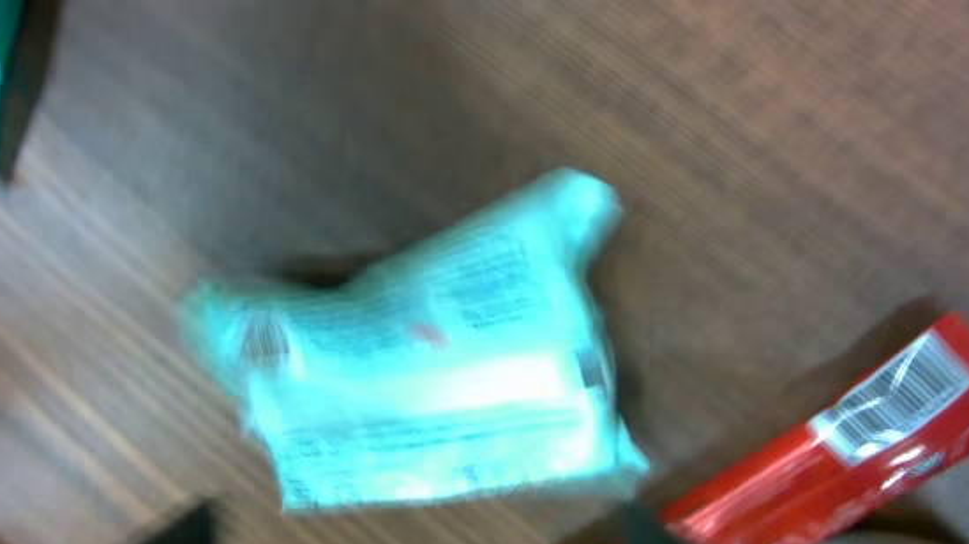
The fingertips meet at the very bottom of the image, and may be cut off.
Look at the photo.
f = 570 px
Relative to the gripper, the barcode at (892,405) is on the right.
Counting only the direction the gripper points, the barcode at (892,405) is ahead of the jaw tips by 1.7 inches.
